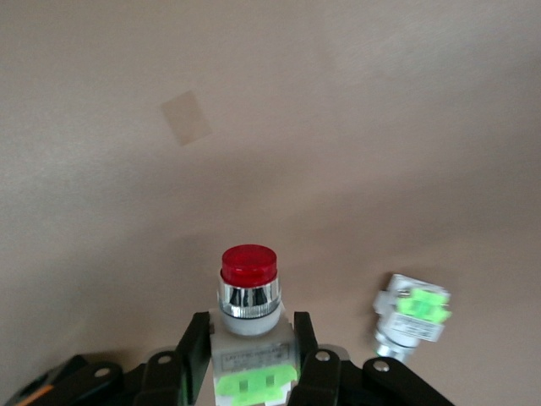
Grasp planning: width of the red cap at <248, 266>? Answer in a sentence. To fit around the red cap at <248, 266>, the fingers should spread 2.2 centimetres.
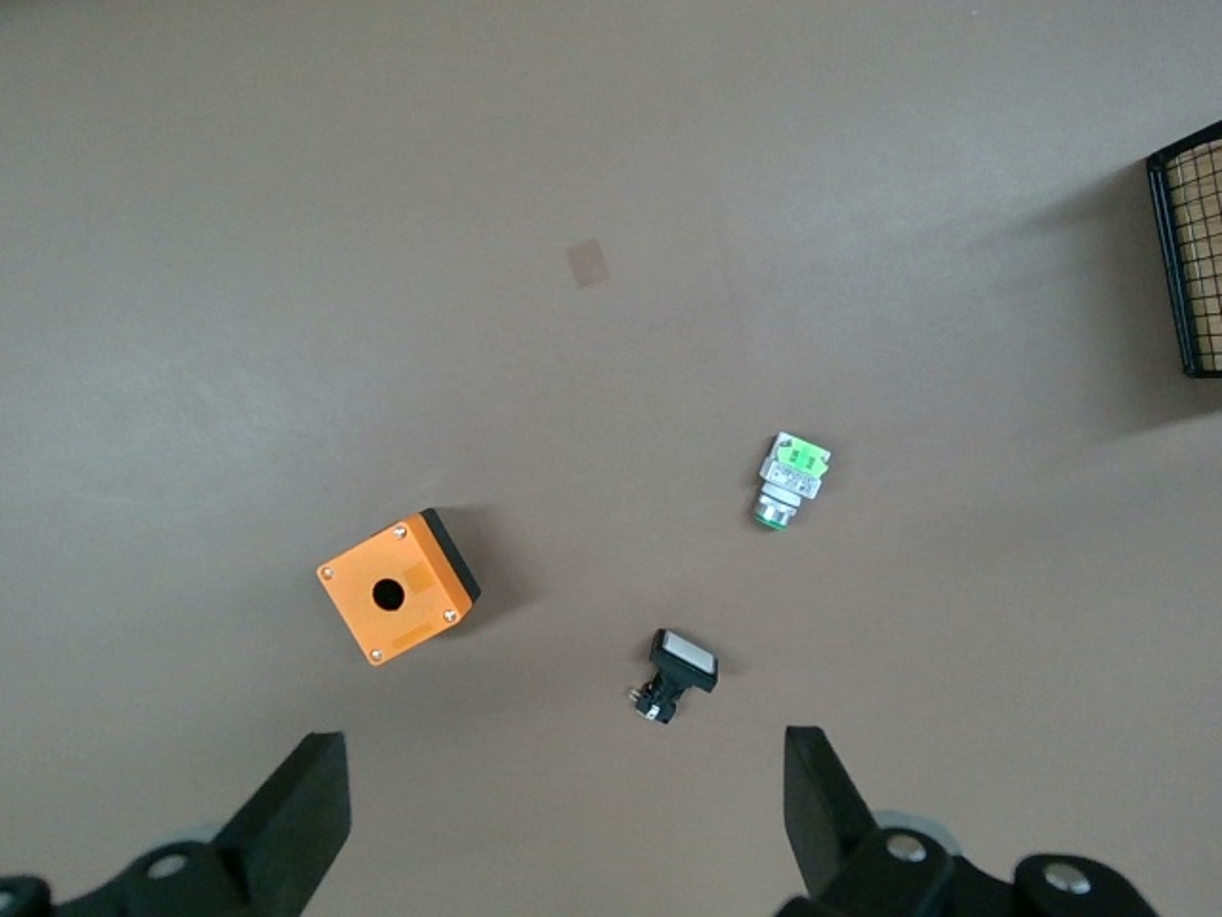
Grasp planning: width of the orange box at <401, 587>? Answer in a sentence. To fit around the orange box at <401, 587>, the fingers should spread 8.7 centimetres.
